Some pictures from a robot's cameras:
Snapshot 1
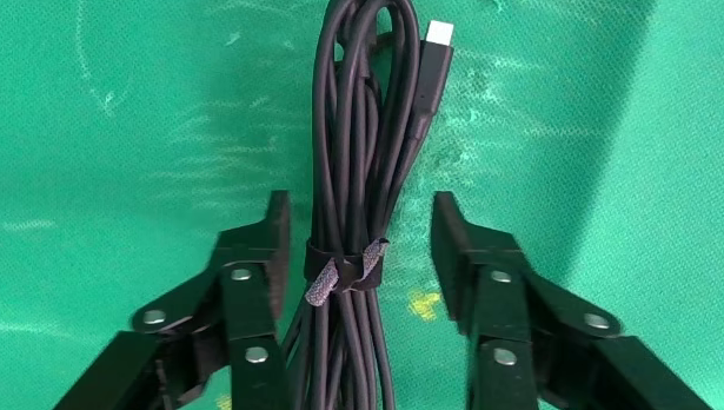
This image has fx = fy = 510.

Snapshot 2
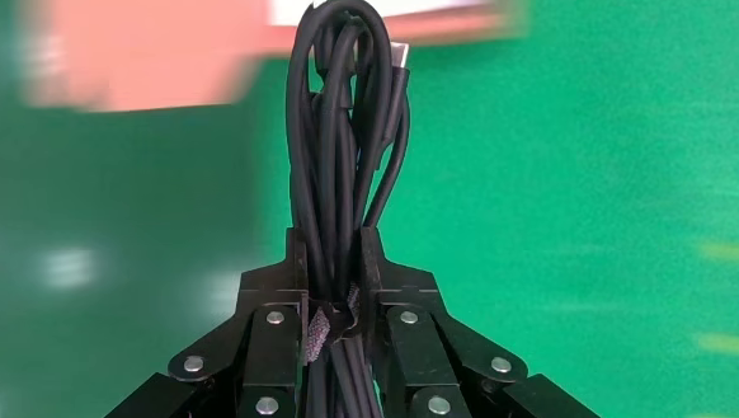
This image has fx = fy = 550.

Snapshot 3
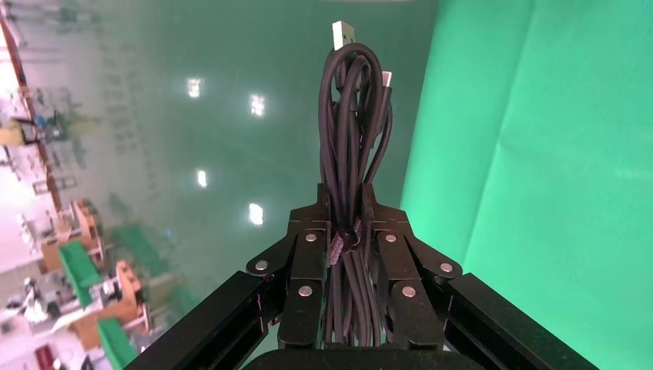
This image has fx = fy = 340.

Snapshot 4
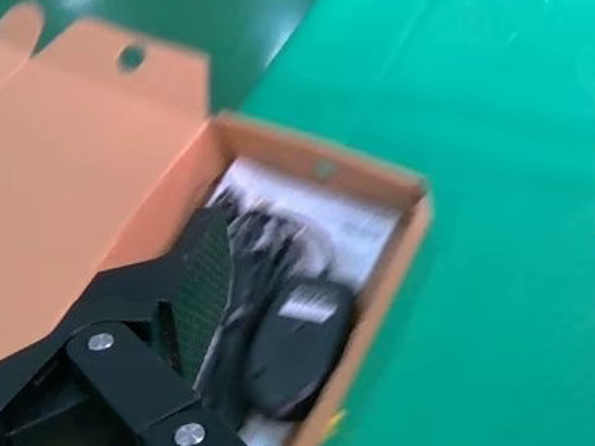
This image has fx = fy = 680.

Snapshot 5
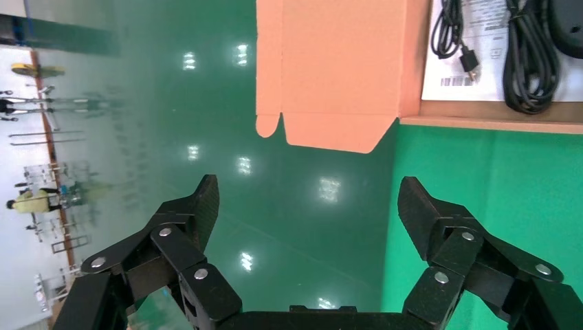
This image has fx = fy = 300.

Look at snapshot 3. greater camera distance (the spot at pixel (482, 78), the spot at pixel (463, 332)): the spot at pixel (482, 78)
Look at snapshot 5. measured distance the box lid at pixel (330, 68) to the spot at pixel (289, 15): 0.105 m
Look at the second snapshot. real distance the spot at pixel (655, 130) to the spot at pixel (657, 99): 0.017 m
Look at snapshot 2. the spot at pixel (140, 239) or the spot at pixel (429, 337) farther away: the spot at pixel (140, 239)
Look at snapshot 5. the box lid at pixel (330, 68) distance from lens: 0.379 m
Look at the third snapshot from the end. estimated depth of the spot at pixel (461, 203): 0.451 m
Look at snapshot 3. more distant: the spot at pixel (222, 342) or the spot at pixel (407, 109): the spot at pixel (407, 109)
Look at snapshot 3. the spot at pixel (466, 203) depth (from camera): 0.446 m
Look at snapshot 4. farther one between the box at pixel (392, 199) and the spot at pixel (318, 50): the spot at pixel (318, 50)
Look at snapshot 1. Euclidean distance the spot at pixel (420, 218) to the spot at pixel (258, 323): 0.111 m
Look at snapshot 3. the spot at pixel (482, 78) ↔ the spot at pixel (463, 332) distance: 0.376 m
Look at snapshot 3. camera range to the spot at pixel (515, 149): 0.389 m
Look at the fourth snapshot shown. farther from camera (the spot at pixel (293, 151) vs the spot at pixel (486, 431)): the spot at pixel (293, 151)
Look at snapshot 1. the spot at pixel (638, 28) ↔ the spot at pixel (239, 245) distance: 0.163 m
